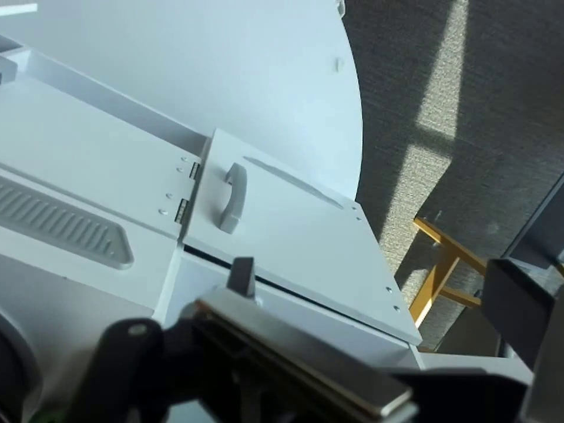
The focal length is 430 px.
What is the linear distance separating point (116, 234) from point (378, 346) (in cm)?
25.9

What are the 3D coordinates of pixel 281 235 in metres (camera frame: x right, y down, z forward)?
(-0.001, 0.025, 0.439)

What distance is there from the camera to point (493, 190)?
1551mm

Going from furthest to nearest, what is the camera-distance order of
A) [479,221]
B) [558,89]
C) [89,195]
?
[479,221], [558,89], [89,195]

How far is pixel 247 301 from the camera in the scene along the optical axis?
4.62 inches

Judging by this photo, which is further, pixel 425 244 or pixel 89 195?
pixel 425 244

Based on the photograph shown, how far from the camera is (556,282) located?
5.782 ft

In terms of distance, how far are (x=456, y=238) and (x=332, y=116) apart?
116.3 centimetres

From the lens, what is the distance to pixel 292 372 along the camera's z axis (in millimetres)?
83

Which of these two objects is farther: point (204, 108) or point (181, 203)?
point (204, 108)

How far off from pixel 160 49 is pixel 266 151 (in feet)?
0.695

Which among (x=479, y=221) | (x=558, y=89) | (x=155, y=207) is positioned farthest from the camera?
(x=479, y=221)

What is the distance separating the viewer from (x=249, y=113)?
65.9 cm

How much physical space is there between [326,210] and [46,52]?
1.464ft

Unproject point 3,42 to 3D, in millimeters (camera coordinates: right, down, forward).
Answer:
(-340, -207, 534)

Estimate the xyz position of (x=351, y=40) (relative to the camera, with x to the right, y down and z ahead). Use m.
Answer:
(0.209, -0.515, 1.296)

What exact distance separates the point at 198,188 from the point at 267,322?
34.0 cm

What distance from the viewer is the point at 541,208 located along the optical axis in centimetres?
160.0

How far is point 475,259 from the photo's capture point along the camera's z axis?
1411 millimetres

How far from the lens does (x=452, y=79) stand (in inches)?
53.66

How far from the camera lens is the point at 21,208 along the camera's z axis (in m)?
0.286

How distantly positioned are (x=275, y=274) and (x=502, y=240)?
5.063 feet
